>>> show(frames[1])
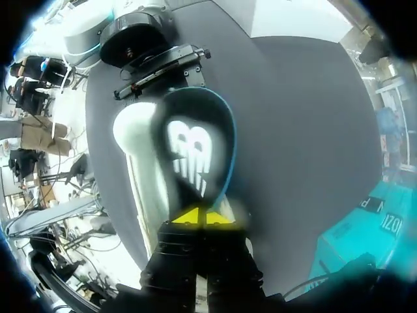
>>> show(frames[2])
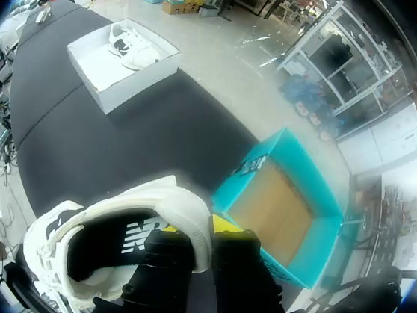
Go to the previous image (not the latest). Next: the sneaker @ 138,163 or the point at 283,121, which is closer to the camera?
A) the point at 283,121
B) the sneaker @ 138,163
B)
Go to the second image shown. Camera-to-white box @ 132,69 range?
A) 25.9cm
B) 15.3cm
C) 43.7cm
C)
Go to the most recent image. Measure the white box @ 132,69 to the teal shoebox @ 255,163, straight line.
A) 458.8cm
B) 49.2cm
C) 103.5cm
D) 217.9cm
B)
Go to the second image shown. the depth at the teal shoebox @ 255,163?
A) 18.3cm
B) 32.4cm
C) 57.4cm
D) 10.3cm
B)
